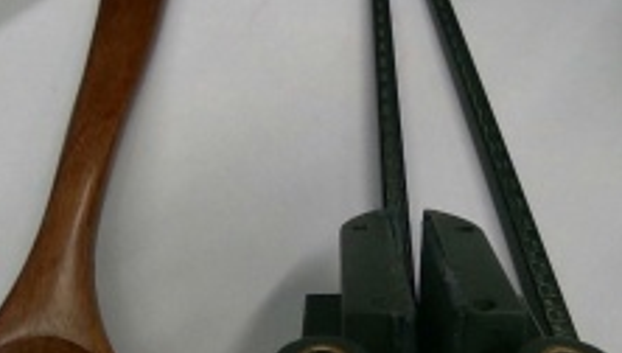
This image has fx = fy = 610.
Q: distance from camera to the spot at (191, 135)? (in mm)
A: approx. 134 mm
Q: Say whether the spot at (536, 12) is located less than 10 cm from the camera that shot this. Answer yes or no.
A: no
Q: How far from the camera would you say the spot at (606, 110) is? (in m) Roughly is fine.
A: approx. 0.14 m
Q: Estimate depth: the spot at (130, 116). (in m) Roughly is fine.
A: approx. 0.14 m
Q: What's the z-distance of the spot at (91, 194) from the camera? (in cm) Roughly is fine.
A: approx. 11 cm
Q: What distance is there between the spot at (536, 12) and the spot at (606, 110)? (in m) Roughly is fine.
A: approx. 0.04 m
